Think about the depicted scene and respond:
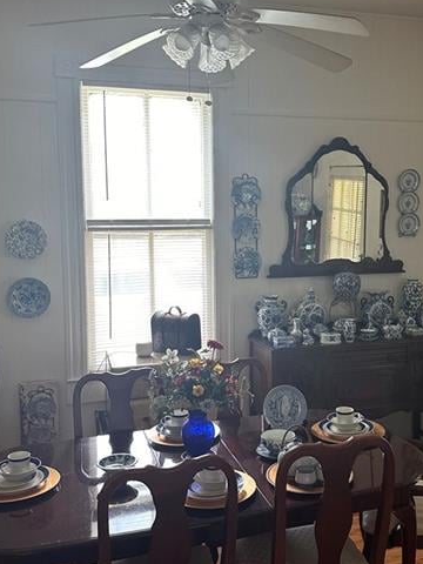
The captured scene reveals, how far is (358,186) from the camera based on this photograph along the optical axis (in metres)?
4.42

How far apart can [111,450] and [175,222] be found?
5.86 ft

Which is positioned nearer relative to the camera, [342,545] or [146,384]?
[342,545]

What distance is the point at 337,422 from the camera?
273 cm

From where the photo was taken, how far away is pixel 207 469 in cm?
210

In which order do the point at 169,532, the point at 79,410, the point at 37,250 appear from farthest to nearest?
the point at 37,250 > the point at 79,410 > the point at 169,532

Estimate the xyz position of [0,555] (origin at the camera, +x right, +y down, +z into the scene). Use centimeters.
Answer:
(-64, 83, 198)

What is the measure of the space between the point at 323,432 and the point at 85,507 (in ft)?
3.53

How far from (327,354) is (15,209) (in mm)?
2134

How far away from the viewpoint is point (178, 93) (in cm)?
406

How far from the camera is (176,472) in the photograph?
75.5 inches

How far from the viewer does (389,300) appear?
4379 mm

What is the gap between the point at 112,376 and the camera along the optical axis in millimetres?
3109

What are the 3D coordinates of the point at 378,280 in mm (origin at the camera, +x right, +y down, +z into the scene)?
(1239, -13, 4535)

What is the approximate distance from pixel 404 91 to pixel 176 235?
1987 mm

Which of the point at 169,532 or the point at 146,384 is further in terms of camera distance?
the point at 146,384

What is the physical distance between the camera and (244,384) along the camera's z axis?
351 centimetres

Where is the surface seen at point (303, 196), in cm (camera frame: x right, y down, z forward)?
(65, -60, 431)

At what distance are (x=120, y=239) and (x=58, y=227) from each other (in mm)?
391

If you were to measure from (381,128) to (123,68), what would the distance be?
6.11ft

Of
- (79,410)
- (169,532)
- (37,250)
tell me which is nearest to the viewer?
(169,532)

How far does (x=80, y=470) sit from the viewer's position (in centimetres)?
256

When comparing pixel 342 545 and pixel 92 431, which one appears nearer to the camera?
pixel 342 545
